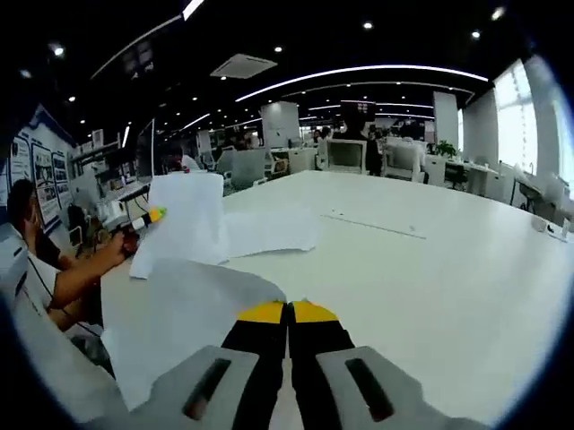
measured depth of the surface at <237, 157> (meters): 2.22
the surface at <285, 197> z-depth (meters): 0.69
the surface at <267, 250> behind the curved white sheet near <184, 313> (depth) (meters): 0.15
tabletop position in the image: <430, 269>
